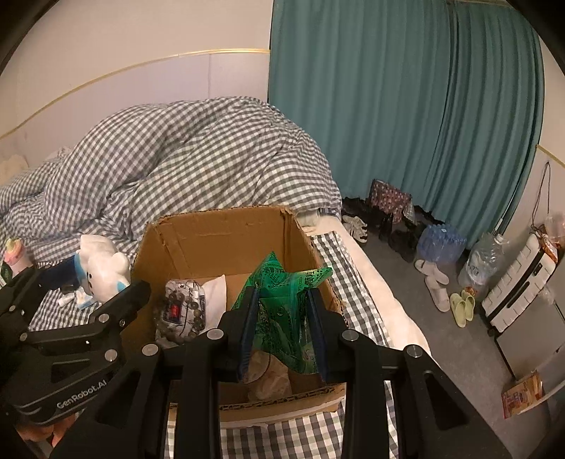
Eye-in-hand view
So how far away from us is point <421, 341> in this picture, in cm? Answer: about 28.1 centimeters
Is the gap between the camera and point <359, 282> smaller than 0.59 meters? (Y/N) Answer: Y
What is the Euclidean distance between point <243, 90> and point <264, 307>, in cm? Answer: about 125.3 centimeters
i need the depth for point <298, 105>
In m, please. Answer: about 1.182 meters
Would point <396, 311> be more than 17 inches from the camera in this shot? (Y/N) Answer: N
